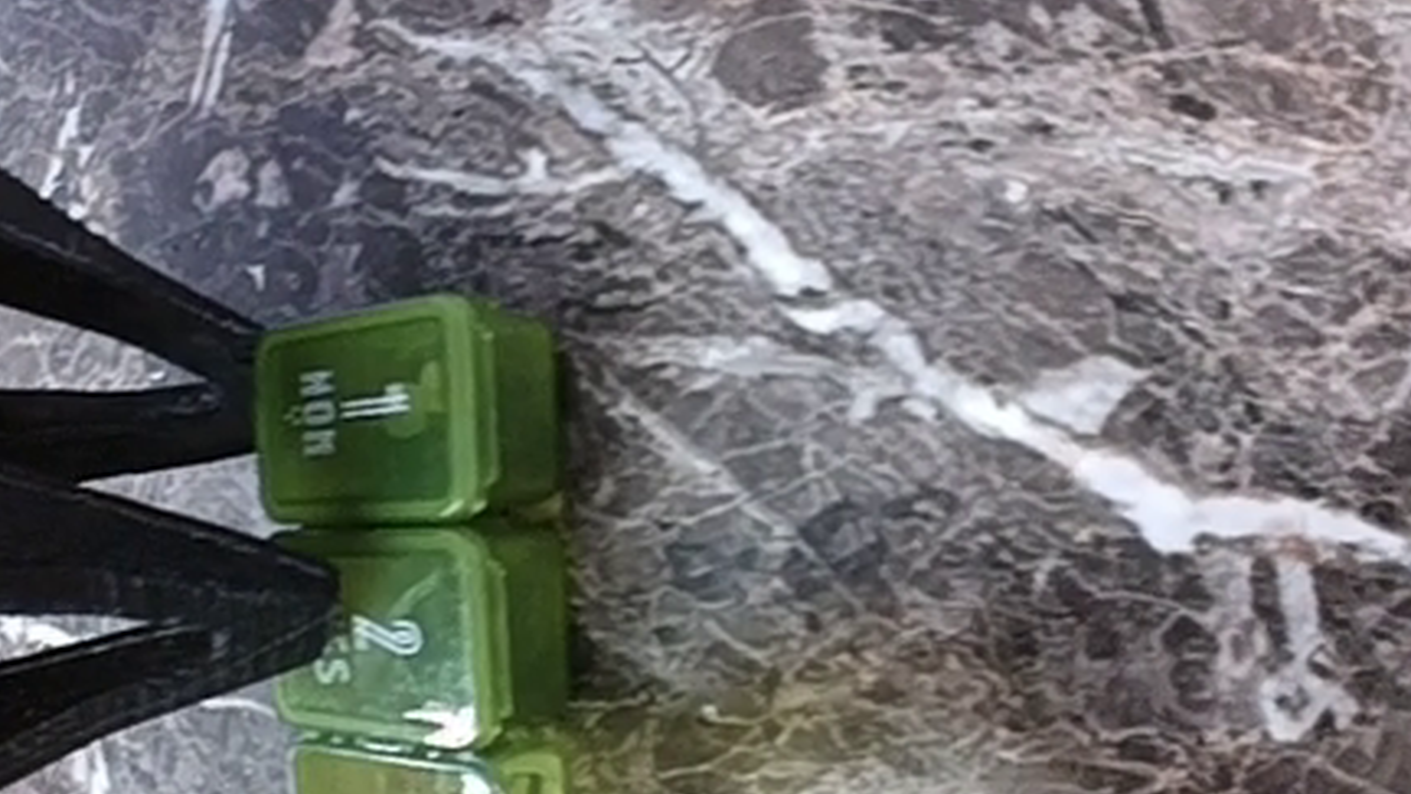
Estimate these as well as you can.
I'm curious how wide the green pill organizer @ column 406, row 413 is. ~1.1 in
For this image, determine the depth of the green pill organizer @ column 406, row 413. ~5.5 in
